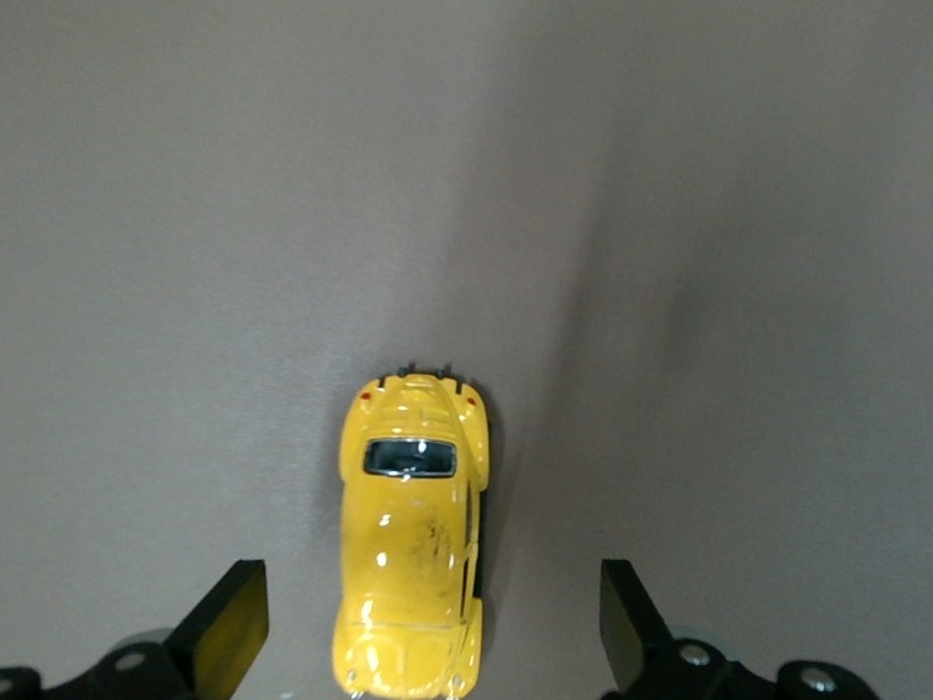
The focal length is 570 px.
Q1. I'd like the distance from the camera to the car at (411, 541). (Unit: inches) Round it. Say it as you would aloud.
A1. Six inches

